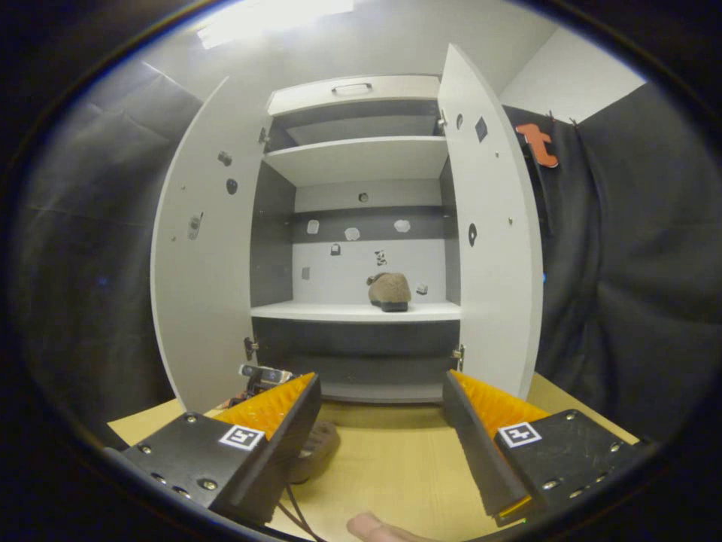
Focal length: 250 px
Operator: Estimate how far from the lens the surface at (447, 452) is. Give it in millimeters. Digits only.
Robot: 326
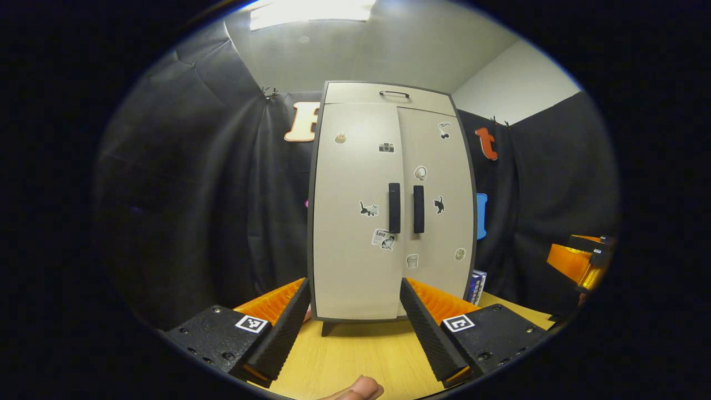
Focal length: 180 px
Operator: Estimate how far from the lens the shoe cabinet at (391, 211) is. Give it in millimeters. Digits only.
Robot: 452
